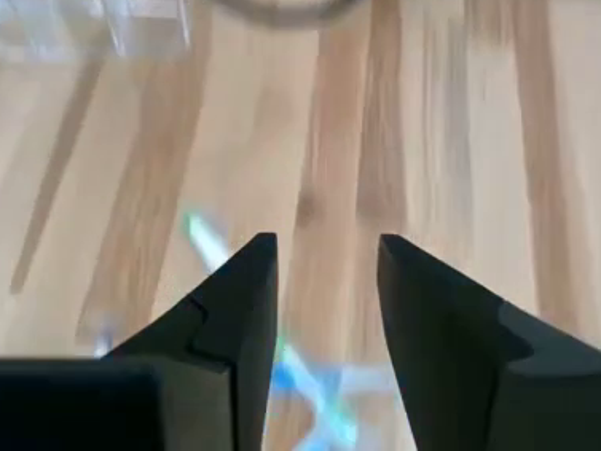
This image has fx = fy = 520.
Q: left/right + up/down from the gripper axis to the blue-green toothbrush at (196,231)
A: 2.7 inches left, then 4.5 inches down
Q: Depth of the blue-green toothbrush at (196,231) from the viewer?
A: 14.4 inches
